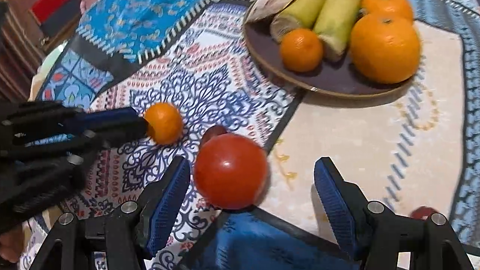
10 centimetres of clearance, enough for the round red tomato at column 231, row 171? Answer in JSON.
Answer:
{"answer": true}
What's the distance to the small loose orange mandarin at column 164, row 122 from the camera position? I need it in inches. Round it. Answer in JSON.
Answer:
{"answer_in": 6}
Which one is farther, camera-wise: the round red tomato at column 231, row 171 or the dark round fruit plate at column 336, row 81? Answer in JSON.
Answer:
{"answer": "dark round fruit plate"}
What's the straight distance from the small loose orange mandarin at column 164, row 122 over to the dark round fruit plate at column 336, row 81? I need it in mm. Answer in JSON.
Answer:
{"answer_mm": 143}
